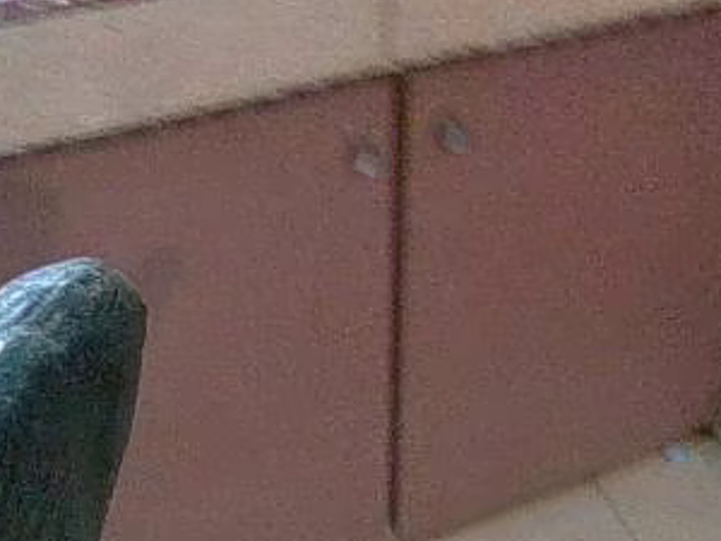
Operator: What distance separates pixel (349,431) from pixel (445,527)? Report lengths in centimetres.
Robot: 20.9 centimetres
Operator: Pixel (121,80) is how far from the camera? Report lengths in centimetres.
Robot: 42.0 centimetres
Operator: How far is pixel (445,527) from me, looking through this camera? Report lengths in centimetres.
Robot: 91.8 centimetres
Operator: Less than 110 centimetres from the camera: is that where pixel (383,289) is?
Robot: yes
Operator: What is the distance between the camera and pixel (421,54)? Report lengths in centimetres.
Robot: 47.1 centimetres
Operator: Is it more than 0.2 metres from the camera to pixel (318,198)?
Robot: yes
